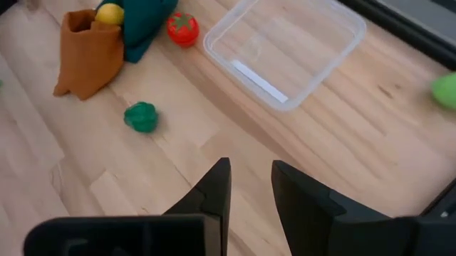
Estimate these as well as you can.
**Question:** Is the red toy fruit at pixel 182,28 the wrong answer to 'which is more to the right in this image, the red toy fruit at pixel 182,28 or the light green fruit at pixel 444,84?'
**Answer:** yes

**Question:** Which border of the frame, left or right, lies furthest from the light green fruit at pixel 444,84?
**Answer:** left

**Question:** Would a sideways shift to the camera's right take the gripper toward or away from the red toy fruit at pixel 182,28?
**Answer:** away from

